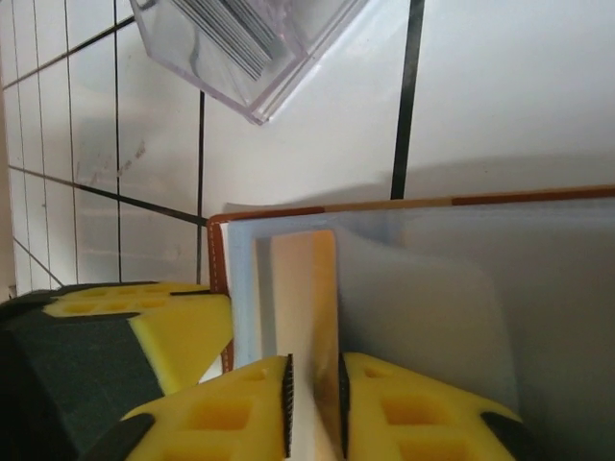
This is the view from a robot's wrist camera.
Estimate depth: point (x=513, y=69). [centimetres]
7.8

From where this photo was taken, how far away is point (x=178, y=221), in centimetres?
18.6

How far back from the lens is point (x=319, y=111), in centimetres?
11.6

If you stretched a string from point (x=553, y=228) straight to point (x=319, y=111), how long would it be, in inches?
2.8

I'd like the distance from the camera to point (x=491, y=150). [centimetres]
8.2

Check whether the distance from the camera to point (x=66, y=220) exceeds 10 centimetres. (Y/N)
Y

